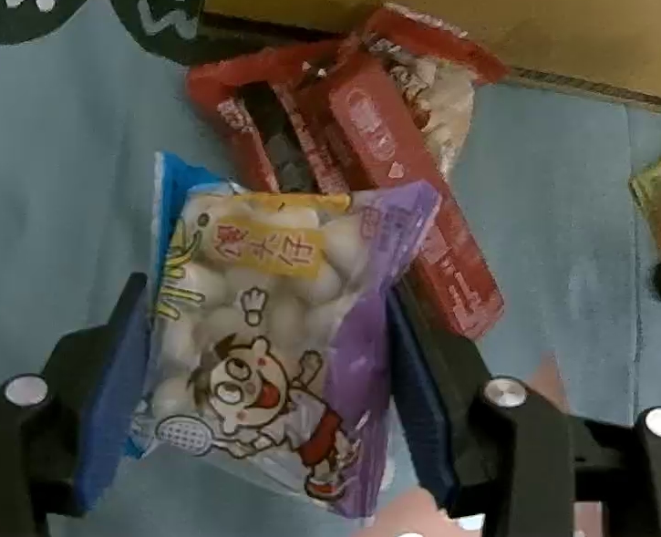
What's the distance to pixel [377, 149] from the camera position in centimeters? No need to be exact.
approximately 18 cm

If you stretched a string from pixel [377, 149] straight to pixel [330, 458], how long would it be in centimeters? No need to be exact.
approximately 11 cm

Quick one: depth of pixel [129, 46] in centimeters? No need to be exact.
approximately 19 cm

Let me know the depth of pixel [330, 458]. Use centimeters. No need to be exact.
approximately 10 cm

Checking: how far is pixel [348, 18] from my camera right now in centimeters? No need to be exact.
approximately 19 cm

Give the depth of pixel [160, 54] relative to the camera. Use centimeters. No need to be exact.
approximately 19 cm

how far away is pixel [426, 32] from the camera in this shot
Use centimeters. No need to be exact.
approximately 19 cm

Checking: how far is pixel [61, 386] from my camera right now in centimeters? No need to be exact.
approximately 8 cm

